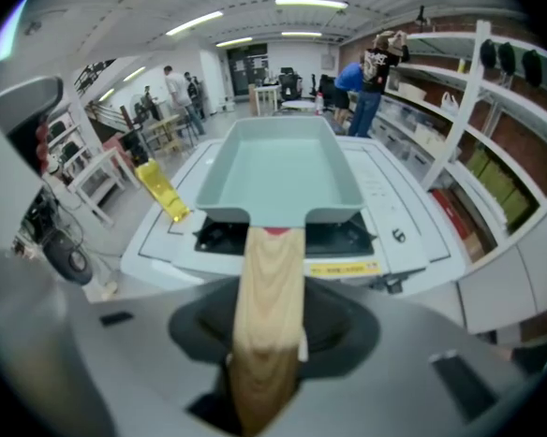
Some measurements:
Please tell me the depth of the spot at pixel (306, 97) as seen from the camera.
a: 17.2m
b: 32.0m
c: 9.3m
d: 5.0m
d
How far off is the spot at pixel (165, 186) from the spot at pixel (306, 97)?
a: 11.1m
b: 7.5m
b
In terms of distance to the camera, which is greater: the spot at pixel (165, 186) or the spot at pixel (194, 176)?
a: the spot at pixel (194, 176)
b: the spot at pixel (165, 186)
a
